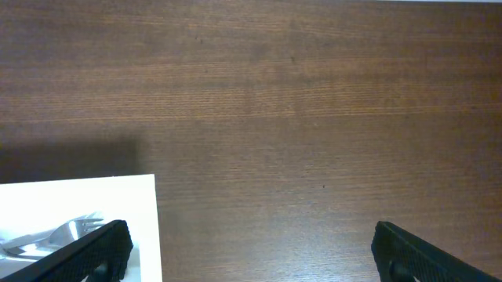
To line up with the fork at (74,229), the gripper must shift left.
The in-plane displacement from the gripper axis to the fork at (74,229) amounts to 18.9 cm to the left and 12.9 cm down.
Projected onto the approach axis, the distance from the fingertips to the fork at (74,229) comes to 13.3 cm.
